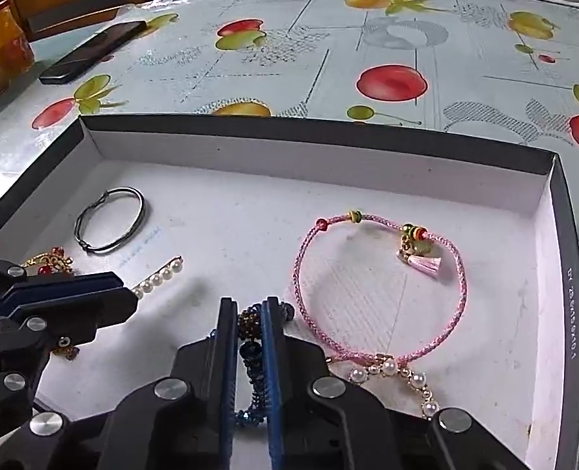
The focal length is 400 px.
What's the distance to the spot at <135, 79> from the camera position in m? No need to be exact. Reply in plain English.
0.36 meters from the camera.
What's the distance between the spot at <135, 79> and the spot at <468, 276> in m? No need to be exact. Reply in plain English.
My estimate is 0.35 meters.
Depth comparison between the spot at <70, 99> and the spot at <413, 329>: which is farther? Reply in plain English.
The spot at <70, 99> is further away.
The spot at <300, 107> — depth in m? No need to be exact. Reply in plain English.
0.28 meters or so.
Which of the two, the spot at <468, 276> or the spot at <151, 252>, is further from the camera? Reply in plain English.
Farther: the spot at <151, 252>
